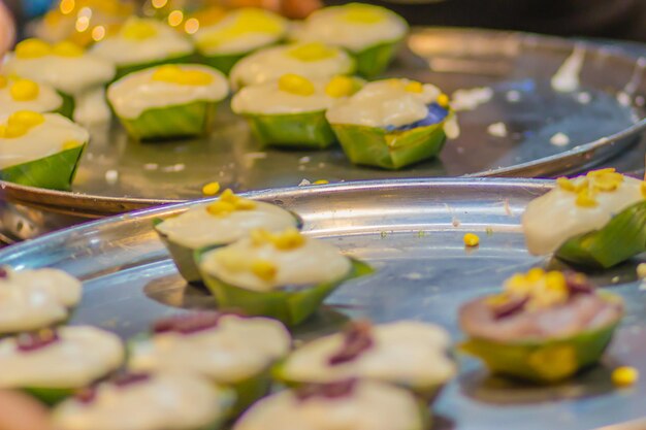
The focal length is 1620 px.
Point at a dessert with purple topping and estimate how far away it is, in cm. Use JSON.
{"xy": [542, 326], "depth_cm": 56.8}
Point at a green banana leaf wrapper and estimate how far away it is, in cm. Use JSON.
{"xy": [278, 299], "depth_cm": 62.2}
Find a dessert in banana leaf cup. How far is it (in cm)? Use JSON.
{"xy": [376, 358], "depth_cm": 55.8}
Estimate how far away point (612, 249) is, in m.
0.664
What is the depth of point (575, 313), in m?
0.573
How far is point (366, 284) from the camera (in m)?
0.667
